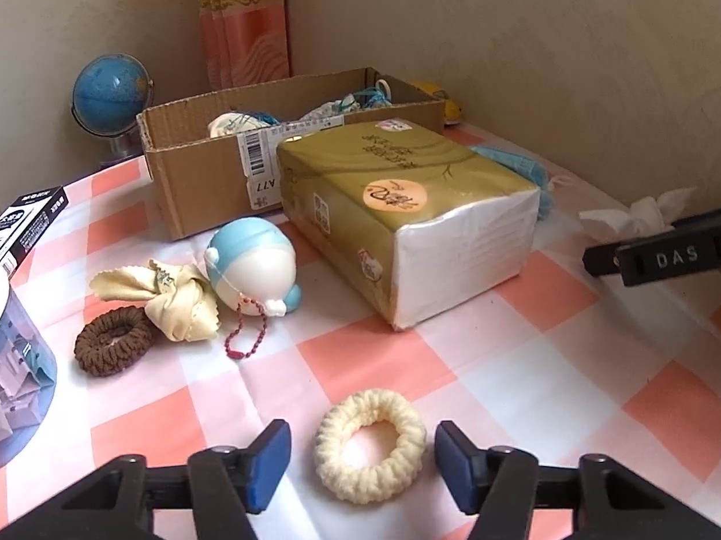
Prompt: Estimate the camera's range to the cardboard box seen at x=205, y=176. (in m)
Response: Estimated at 0.253 m.

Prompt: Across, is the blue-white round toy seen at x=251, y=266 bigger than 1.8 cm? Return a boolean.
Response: True

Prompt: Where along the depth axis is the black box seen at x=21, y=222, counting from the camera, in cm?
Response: Around 29.0 cm.

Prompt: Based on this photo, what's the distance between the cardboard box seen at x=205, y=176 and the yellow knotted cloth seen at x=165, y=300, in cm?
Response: Approximately 10.3 cm.

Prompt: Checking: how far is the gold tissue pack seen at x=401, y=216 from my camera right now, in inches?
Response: Close to 7.0 in.

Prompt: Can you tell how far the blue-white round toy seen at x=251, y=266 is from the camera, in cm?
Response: Looks like 19.6 cm.

